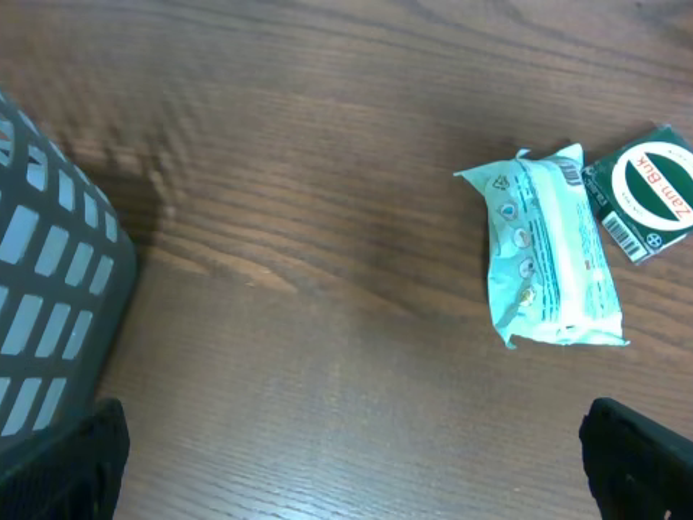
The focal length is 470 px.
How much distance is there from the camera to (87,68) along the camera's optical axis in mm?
371

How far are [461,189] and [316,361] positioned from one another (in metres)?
0.145

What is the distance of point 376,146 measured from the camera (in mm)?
324

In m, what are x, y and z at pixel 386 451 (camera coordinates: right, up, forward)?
(0.023, -0.110, 0.268)

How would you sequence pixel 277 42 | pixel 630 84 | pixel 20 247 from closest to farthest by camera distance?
1. pixel 20 247
2. pixel 630 84
3. pixel 277 42

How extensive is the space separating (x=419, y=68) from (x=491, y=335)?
0.196 meters

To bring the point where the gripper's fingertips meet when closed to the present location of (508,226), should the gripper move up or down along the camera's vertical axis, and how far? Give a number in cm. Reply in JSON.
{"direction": "up", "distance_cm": 5.3}

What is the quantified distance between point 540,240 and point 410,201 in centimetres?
8.8

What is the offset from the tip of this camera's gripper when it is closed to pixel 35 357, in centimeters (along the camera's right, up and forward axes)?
(-14.5, -1.1, 12.2)

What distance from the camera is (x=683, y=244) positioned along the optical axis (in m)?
0.283

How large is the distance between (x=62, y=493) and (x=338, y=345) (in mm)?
211

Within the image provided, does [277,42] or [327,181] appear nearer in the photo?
[327,181]

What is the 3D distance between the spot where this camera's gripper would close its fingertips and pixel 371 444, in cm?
18.9

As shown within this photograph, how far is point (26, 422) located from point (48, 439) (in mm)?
186

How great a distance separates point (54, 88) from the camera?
36.8cm

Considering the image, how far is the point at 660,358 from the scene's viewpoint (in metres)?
0.266

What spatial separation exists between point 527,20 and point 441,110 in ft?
0.325

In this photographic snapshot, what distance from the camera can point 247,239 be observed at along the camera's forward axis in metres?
0.314

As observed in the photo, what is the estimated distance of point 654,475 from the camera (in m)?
0.068

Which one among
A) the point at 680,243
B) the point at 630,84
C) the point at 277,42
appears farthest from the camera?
the point at 277,42

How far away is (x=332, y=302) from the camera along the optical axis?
29.6 centimetres

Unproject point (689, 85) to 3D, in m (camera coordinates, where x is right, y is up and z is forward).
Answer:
(0.233, 0.119, 0.313)

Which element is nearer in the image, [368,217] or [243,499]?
[243,499]

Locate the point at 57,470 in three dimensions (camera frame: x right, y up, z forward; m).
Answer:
(-0.049, -0.035, 0.078)

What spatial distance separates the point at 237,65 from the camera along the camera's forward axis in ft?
1.169

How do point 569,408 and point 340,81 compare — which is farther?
point 340,81

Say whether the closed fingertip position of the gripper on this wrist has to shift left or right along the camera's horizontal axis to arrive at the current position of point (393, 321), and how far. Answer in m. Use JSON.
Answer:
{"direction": "right", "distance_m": 0.029}
